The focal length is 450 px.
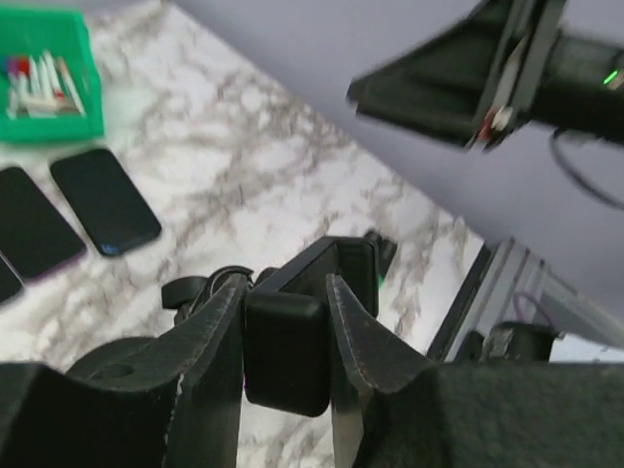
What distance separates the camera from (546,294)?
70.7 cm

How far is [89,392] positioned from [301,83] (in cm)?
79.6

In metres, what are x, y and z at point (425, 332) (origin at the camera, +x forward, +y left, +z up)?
(0.592, -0.148, -0.129)

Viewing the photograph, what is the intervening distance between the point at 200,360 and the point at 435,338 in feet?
1.825

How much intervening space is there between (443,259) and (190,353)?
63.3 centimetres

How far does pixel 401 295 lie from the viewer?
0.612 m

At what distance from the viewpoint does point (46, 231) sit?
48.4 cm

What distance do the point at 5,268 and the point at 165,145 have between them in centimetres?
25.2

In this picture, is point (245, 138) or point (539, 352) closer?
point (539, 352)

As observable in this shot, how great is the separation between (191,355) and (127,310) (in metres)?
0.435

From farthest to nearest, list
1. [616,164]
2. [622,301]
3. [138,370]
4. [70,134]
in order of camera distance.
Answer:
1. [622,301]
2. [616,164]
3. [70,134]
4. [138,370]

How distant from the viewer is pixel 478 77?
254mm

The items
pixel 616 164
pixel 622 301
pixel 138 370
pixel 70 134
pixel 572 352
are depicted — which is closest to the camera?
pixel 138 370

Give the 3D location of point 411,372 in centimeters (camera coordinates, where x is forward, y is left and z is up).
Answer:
(7.3, -1.6, -2.2)

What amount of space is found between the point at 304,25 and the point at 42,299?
0.549 m

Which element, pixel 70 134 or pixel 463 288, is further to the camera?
pixel 463 288

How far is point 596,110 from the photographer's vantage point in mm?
255

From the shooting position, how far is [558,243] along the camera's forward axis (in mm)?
705

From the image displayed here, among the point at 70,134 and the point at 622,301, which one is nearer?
the point at 70,134

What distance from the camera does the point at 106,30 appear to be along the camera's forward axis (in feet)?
2.313

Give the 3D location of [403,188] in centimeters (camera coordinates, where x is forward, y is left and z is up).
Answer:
(73.5, -14.9, 7.4)

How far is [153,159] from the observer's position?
1.960 feet

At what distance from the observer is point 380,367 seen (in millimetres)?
75
